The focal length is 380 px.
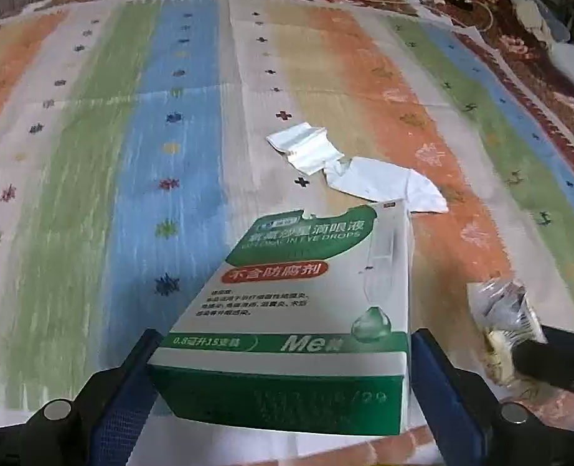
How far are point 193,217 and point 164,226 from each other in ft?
0.098

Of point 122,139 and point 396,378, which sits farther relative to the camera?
point 122,139

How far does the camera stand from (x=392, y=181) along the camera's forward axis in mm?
415

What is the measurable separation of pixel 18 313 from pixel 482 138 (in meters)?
0.640

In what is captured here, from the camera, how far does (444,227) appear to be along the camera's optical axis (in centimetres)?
40.1

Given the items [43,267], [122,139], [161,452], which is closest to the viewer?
[161,452]

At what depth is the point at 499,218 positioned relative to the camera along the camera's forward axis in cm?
43.0

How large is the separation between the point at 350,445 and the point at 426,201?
0.267m

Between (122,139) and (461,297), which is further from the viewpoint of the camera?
(122,139)

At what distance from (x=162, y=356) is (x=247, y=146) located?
362mm

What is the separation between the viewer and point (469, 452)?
0.212ft

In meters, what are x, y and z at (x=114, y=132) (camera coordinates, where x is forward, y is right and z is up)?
(0.421, -0.210, 0.123)

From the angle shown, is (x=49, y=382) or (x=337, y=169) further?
(x=337, y=169)

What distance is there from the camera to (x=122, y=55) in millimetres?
536

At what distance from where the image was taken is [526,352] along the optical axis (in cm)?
14.9

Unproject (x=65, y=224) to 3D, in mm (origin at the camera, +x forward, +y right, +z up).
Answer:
(330, -216, 9)

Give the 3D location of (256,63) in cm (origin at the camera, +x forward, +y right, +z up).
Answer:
(55.1, -4.7, 26.3)

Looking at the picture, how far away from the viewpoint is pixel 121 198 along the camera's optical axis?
0.360 meters

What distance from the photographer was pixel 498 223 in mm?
423

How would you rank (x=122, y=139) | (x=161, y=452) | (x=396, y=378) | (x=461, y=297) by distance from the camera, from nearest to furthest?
(x=396, y=378) < (x=161, y=452) < (x=461, y=297) < (x=122, y=139)

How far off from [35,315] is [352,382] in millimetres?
299

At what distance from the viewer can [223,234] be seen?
35.0cm

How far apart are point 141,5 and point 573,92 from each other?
43.03 inches
